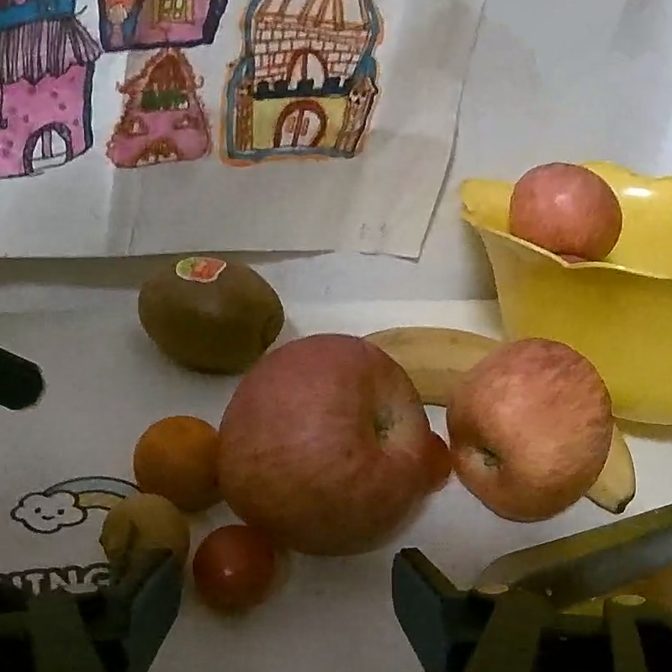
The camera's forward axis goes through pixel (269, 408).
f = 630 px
Using the camera axes x forward, y right, z up, what are the x, y, z coordinates of the pinkish-red apple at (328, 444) in millimeters?
Answer:
175, 12, -9
In millimeters, what is the displacement from the camera's optical center to the brown kiwi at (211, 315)? Use the axes x forward, y right, z up.
Answer:
260, -31, 40
